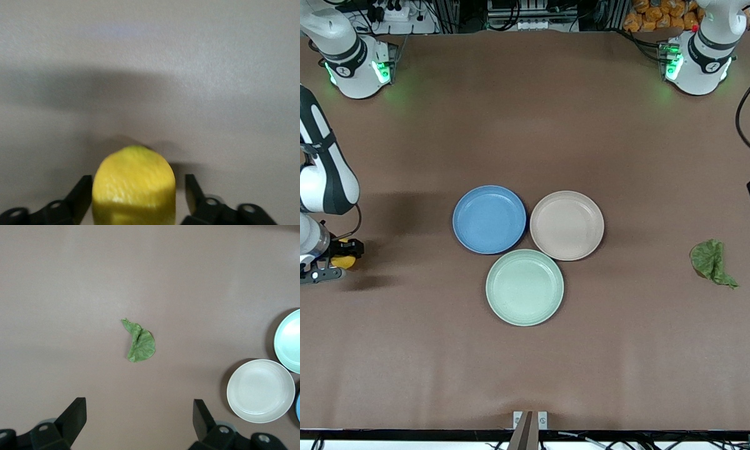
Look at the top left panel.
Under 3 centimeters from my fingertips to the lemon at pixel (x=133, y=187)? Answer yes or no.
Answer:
no
